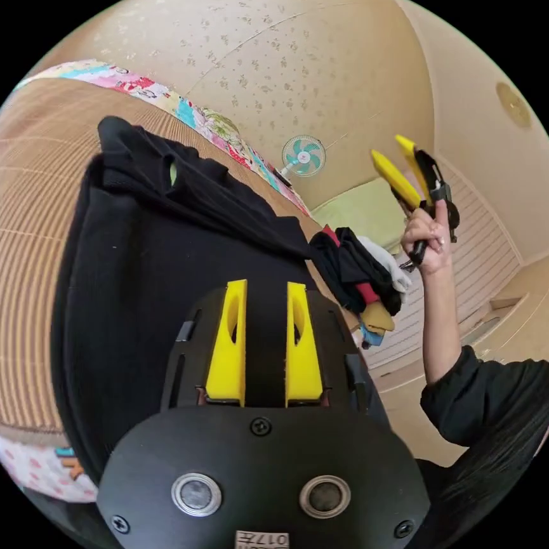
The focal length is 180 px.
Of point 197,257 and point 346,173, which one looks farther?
point 346,173

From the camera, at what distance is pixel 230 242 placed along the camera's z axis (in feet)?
0.978

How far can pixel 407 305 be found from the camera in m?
2.048

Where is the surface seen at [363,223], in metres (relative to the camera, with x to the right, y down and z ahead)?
(1.156, -0.668, 2.121)

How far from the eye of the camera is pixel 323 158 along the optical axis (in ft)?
4.603

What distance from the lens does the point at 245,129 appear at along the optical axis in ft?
4.220

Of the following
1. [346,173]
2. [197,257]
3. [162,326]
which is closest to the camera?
[162,326]

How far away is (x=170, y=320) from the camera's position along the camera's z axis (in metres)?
0.148

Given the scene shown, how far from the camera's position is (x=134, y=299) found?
128 mm

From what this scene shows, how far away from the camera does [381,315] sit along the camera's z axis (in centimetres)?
75.8

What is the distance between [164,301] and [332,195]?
2.577 metres

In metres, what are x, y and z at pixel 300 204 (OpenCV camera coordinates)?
(0.216, -0.582, 1.418)

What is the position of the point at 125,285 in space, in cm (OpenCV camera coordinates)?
(-13.4, 0.7, 12.7)

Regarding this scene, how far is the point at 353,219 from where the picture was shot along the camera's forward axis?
2186 millimetres

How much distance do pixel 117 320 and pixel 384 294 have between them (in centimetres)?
84.3

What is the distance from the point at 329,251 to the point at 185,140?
656 millimetres

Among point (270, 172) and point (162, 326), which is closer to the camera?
point (162, 326)

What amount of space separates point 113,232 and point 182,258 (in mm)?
88

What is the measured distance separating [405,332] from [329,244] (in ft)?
7.467

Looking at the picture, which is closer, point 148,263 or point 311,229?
point 148,263

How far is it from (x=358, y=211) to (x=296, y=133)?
1276 millimetres

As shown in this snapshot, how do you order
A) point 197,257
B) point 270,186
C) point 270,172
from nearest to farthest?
point 197,257 < point 270,186 < point 270,172

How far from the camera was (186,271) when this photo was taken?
196mm
